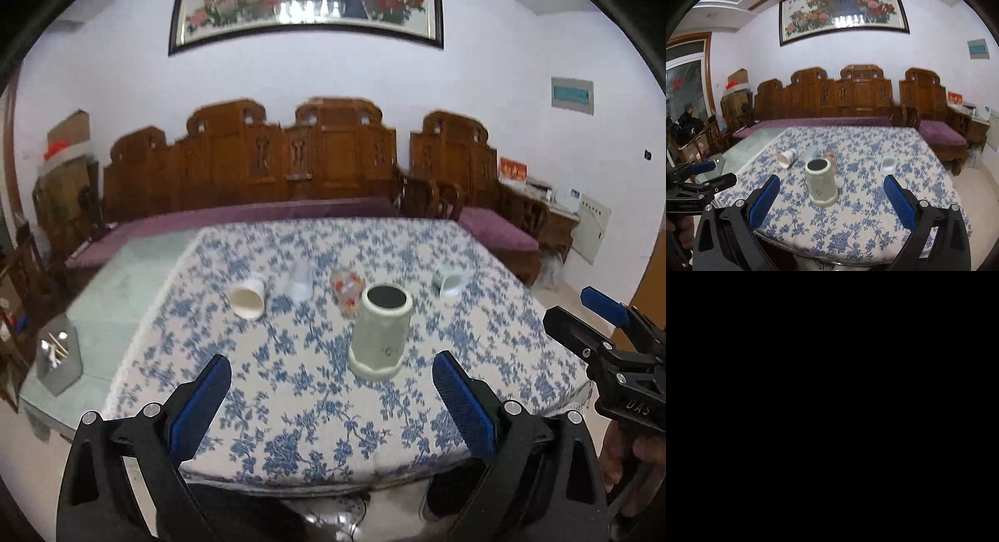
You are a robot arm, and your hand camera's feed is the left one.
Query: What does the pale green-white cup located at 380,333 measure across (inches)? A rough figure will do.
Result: 3 in, roughly.
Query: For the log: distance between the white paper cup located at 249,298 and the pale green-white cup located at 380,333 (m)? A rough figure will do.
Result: I'd say 0.27 m.
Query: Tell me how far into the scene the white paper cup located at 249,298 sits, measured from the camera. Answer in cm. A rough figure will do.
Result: It's about 47 cm away.
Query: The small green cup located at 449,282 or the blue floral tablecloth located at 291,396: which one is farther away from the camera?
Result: The small green cup.
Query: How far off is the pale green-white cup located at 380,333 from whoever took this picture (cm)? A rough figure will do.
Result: Maybe 32 cm.
